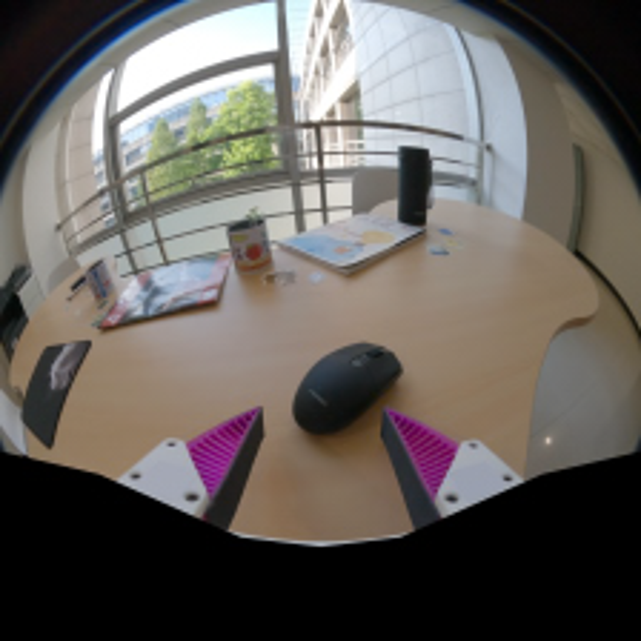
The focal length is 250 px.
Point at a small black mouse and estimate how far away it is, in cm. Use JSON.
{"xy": [344, 382], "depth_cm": 19.8}
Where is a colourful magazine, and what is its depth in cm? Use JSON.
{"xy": [196, 281], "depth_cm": 41.6}
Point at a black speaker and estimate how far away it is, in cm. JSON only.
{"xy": [416, 164], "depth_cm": 49.0}
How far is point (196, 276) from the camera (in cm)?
43.4
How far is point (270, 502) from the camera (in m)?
0.149
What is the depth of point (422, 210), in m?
0.558
